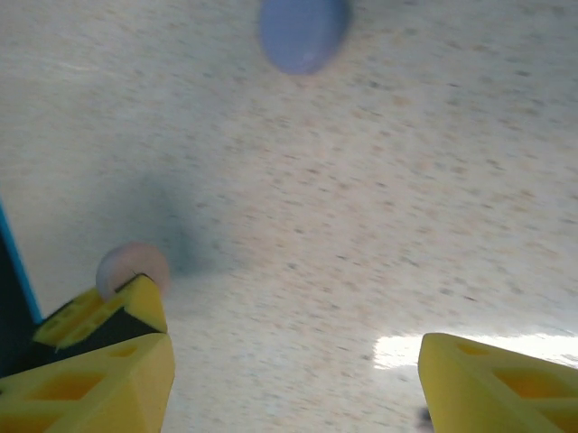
camera to the point at column 492, row 336 distance pls
Answer in meters. Tell me briefly.
Answer: Roughly 0.175 metres from the viewpoint.
The point at column 7, row 284 or the point at column 390, row 337: which one is farther away from the camera? Tell me briefly.
Answer: The point at column 7, row 284.
closest to cam between the point at column 452, row 120 and the point at column 321, row 234? Tell me briefly.
Answer: The point at column 452, row 120.
Tell me the distance from the camera to the point at column 276, row 249. Answer in meters. Tell me briefly.
Answer: 0.243 metres from the camera.
Give the depth of the point at column 138, row 36 relative to the camera. Answer in meters. Tell me briefly.
Answer: Around 0.275 metres.
